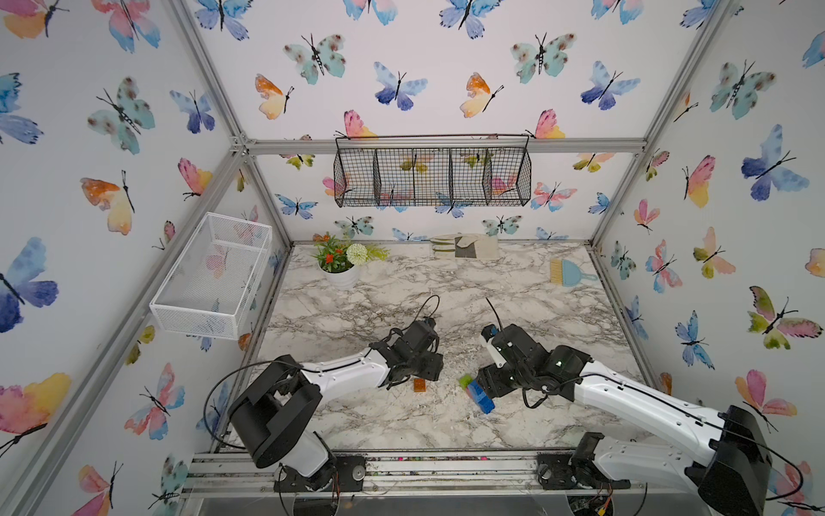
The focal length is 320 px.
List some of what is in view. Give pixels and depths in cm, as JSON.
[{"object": "black wire basket", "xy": [379, 170], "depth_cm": 99.4}, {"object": "white mesh basket", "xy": [218, 270], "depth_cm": 89.4}, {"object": "white flower pot plant", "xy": [339, 260], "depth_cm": 98.7}]
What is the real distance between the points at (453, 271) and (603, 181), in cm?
57.2
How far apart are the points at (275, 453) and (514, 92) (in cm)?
94.9
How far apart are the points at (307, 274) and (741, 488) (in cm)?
113.3
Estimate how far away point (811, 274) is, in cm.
55.6
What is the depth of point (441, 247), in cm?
121.1
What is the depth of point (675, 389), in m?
0.896
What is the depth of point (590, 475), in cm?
64.6
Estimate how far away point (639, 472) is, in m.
0.556
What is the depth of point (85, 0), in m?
0.560
